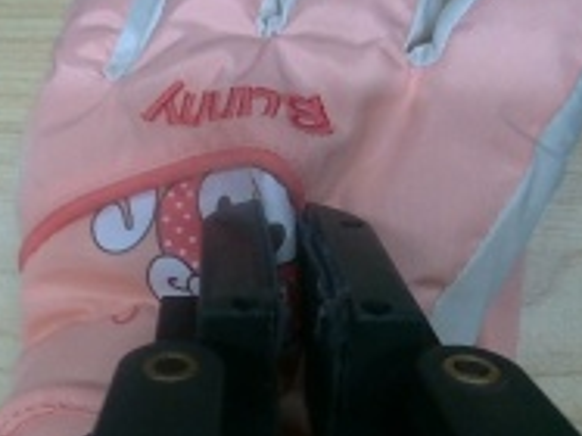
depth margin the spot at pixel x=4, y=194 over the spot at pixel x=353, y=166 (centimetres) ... 3.4
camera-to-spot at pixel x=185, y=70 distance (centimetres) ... 10.9
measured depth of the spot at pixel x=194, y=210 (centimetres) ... 9.8
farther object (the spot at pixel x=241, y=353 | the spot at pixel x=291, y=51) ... spot at pixel x=291, y=51
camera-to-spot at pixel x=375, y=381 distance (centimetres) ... 7.8
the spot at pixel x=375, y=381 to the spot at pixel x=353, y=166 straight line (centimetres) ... 4.5
